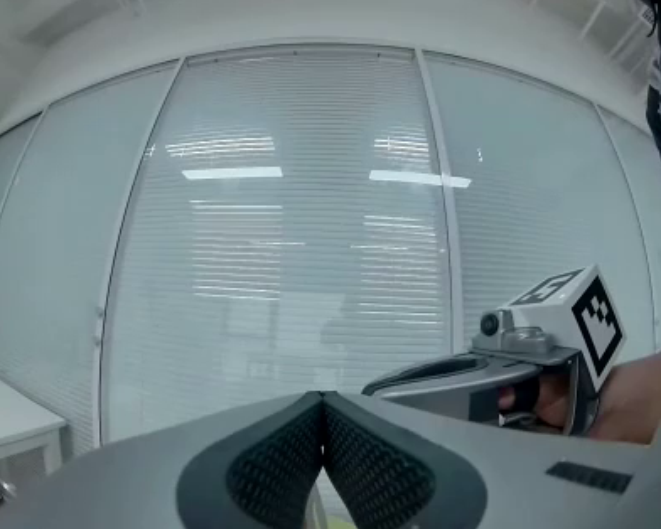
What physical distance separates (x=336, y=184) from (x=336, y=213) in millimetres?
98

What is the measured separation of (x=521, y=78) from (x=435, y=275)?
1.158 m

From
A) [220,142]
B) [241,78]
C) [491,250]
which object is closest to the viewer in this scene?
[491,250]

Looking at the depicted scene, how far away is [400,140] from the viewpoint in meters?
0.804

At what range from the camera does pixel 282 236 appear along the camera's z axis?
730 mm

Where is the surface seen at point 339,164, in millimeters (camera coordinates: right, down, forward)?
(31, -321, 784)

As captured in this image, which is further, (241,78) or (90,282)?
(241,78)

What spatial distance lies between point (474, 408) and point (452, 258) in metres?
0.645

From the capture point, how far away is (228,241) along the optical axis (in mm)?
729

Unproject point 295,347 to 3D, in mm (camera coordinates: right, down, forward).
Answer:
(-92, 224, 657)

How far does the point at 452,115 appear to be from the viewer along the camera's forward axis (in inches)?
32.82

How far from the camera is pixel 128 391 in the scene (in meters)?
0.622

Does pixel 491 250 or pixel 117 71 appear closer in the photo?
pixel 491 250

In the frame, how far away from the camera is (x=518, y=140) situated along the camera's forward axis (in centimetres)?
81.4

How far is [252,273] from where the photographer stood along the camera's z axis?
70.6 centimetres

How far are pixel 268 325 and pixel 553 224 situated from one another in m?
1.005

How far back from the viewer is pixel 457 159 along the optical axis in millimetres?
785

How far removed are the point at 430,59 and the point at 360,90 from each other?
0.414 m

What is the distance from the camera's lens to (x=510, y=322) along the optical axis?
176 millimetres

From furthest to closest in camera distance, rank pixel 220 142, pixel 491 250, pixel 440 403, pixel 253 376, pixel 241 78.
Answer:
pixel 241 78 → pixel 220 142 → pixel 491 250 → pixel 253 376 → pixel 440 403

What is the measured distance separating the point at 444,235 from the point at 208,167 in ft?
2.616

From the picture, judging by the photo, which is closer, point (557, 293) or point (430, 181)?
point (557, 293)

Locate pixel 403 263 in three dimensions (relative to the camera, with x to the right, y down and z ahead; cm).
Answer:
(20.7, -0.3, 70.6)
